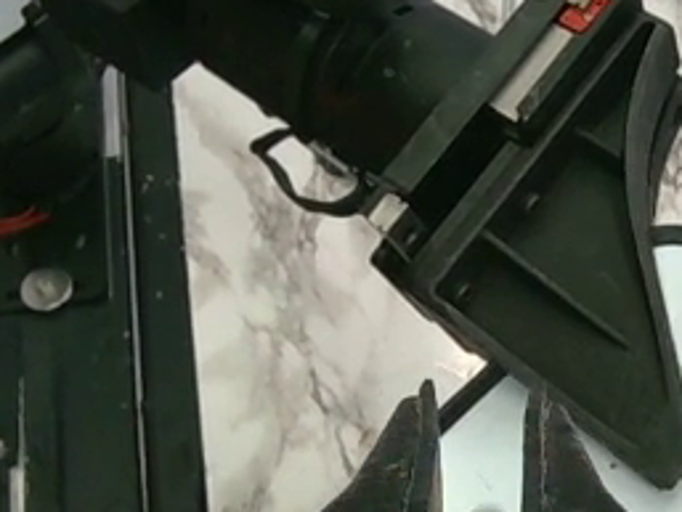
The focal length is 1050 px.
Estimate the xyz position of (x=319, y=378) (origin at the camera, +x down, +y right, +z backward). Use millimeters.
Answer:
(73, -11, -630)

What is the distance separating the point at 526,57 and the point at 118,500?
1.378 ft

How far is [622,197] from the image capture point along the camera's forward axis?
270mm

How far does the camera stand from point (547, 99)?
0.27 meters

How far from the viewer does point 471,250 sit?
269 mm

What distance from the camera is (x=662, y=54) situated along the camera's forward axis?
27.2 cm

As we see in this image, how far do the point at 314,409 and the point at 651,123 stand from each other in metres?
0.38

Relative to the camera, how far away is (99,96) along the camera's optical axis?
73.8 cm

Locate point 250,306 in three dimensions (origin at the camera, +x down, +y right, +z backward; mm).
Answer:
(31, -53, -660)

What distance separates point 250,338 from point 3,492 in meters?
0.16

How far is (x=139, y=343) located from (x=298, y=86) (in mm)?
374

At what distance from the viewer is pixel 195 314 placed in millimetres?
662

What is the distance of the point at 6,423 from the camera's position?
0.63 meters

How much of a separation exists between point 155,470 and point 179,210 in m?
0.18

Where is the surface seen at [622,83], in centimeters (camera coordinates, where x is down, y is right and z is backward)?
(-4.7, 7.6, -27.7)

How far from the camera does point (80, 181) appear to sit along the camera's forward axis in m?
0.71

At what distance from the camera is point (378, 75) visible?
29.8 centimetres
